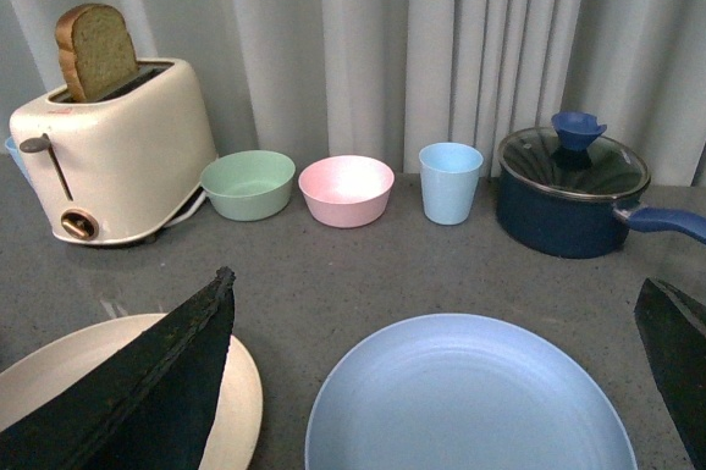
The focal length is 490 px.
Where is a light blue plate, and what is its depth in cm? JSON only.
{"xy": [469, 403], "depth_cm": 38.0}
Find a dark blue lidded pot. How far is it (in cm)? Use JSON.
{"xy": [574, 191], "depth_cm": 50.4}
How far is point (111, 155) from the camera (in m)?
0.488
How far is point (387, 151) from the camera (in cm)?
71.6
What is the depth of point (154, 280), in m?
0.507
